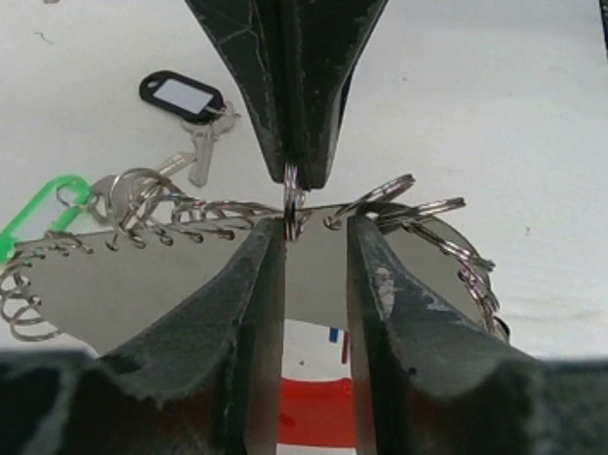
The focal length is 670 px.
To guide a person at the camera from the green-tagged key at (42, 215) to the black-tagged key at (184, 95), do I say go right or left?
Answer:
right
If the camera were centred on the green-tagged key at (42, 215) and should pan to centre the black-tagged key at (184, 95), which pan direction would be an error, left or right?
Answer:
left
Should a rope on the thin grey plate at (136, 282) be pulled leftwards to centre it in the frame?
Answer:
no
